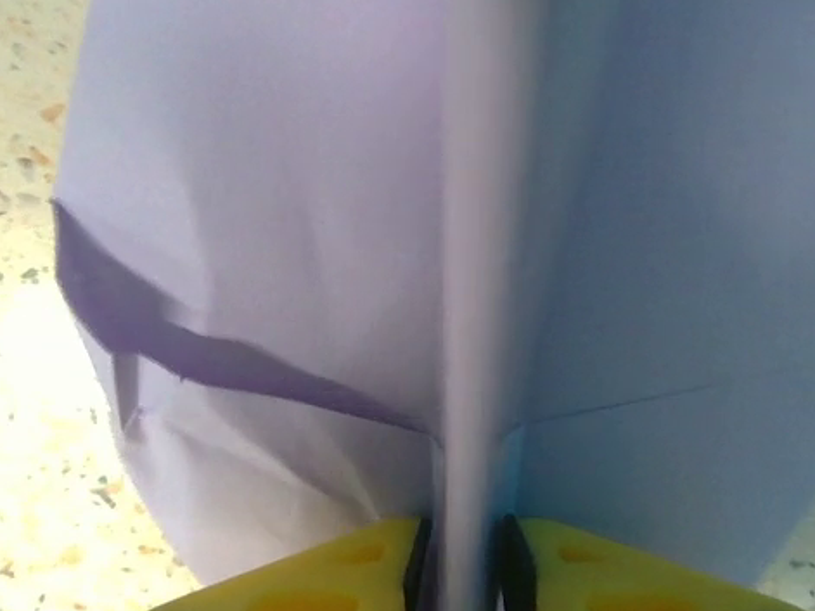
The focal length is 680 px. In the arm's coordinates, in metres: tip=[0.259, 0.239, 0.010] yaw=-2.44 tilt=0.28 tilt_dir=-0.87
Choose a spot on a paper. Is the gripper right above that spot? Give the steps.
Paper: pixel (481, 198)
Going straight down, the gripper lands at: (469, 553)
Gap right in the image ~ 0.002 m
Gap up in the image ~ 0.048 m
Image right, in the arm's axes = (cos(yaw), sin(yaw)) = (cos(-2.44), sin(-2.44)) = (-0.764, -0.645)
Image up, in the arm's axes = (-sin(yaw), cos(yaw)) = (0.645, -0.764)
Move = gap right * image right + gap up * image up = 0.002 * (-0.764, -0.645) + 0.048 * (0.645, -0.764) = (0.029, -0.038) m
New position = tip + move = (0.259, 0.239) + (0.029, -0.038) = (0.288, 0.201) m
Length of the move = sqrt(0.029**2 + (-0.038)**2) = 0.048 m
Lined up (within 0.02 m)? 0.048 >= 0.02, so no
